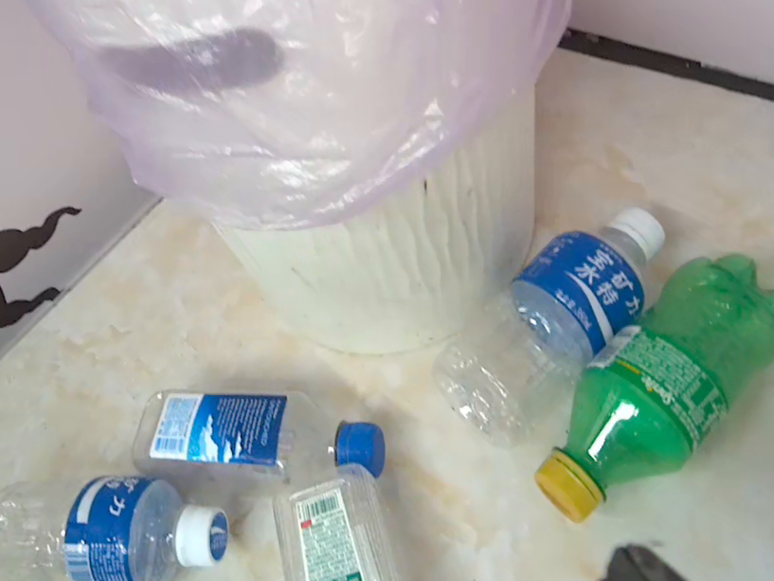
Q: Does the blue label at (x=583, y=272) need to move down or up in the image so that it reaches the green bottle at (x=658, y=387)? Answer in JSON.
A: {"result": "down"}
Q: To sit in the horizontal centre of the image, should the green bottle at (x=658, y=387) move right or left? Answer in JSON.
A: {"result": "left"}
